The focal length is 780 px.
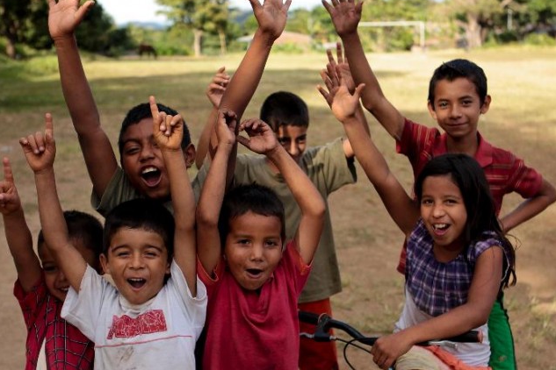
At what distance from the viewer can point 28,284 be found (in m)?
2.56

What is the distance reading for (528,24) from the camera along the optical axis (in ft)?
169

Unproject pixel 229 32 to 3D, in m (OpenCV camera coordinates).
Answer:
(-3.60, -11.34, 58.08)

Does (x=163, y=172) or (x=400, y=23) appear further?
(x=400, y=23)

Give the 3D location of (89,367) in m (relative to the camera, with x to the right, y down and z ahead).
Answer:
(-0.59, 0.58, 2.46)

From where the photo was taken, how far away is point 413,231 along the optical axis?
8.90 ft

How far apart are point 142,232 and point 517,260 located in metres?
4.90

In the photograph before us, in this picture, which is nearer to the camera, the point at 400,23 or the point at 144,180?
the point at 144,180

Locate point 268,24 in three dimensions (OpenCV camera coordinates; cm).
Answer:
(-3, -53, 256)

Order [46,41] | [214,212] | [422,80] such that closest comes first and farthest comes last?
[214,212] < [422,80] < [46,41]

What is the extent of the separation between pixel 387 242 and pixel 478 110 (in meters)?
3.94

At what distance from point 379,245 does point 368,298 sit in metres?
1.28

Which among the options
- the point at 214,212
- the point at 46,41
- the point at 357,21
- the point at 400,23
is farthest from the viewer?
the point at 400,23

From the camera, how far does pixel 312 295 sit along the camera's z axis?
139 inches

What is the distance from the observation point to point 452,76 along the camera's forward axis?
3.12 metres

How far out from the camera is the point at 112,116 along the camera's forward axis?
1485 centimetres

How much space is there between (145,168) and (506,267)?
4.01ft

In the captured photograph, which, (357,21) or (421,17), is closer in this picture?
(357,21)

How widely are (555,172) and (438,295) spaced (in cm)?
736

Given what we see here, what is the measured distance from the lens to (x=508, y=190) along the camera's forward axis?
10.6ft

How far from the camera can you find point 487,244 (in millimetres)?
2497

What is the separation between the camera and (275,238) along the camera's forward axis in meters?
2.44

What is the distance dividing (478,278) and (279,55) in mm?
43998
